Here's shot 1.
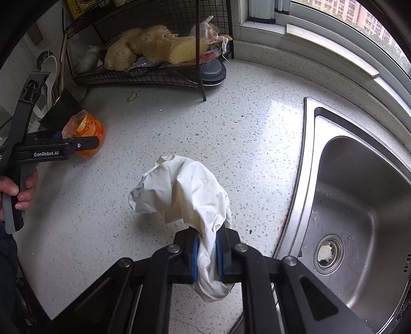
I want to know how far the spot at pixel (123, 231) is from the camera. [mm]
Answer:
168 millimeters
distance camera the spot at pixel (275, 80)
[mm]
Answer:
245 millimeters
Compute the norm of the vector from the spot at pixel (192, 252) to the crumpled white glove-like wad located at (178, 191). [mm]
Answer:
43 millimeters
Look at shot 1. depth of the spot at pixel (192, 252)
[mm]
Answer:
74 millimeters
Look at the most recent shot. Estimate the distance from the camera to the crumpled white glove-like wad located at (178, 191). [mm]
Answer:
105 millimeters
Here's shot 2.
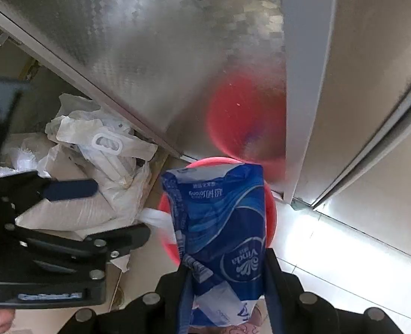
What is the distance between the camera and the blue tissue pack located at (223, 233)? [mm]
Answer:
104 millimeters
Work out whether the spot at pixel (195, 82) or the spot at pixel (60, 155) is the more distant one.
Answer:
The spot at pixel (60, 155)
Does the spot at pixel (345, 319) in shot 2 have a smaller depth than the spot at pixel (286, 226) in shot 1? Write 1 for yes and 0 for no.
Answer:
1
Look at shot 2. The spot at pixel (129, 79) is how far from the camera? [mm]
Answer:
240 millimeters
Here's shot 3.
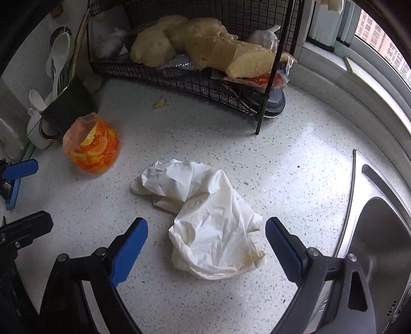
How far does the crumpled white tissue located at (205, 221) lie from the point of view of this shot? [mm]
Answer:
113 millimeters
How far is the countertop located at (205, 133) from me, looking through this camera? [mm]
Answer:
178 millimeters
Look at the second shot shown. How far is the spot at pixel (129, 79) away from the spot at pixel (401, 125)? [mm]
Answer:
258 millimeters
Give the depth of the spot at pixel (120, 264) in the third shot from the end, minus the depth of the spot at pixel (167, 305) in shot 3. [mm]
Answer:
-52 millimeters
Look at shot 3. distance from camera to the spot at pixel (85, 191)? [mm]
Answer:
158 millimeters
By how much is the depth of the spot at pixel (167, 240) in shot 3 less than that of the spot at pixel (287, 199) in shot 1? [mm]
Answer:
27 millimeters
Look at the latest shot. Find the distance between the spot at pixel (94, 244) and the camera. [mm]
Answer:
133 millimeters
